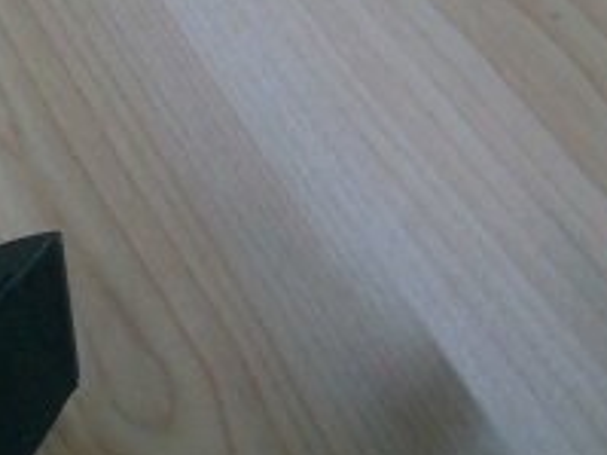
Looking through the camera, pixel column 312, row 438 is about 116 millimetres away.
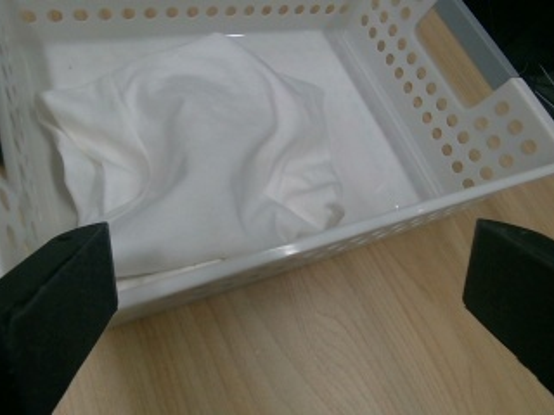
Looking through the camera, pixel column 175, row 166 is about 173 millimetres away.
